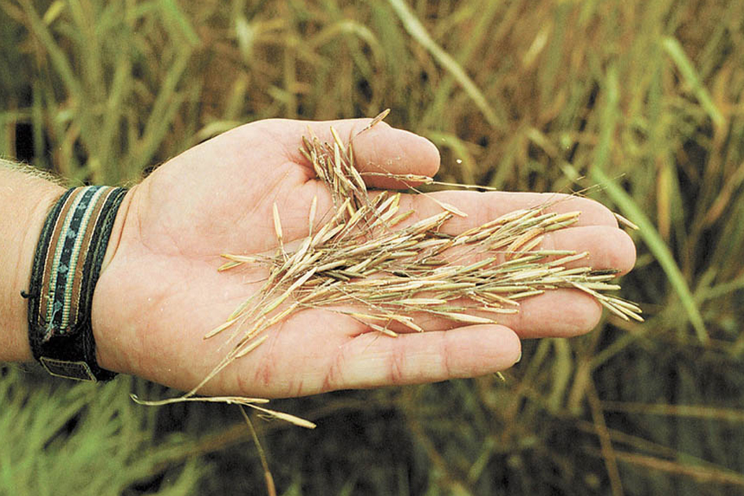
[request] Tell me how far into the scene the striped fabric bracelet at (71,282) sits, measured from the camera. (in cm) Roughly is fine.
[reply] 33 cm.
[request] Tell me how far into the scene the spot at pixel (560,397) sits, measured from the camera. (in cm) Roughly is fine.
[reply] 41 cm.
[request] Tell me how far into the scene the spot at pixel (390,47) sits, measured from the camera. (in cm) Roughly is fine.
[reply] 40 cm.
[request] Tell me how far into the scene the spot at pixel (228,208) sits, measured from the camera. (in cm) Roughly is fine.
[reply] 34 cm.
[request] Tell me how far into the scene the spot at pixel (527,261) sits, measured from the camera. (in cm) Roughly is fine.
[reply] 33 cm.
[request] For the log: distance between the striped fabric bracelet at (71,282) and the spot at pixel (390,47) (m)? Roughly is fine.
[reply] 0.17 m.
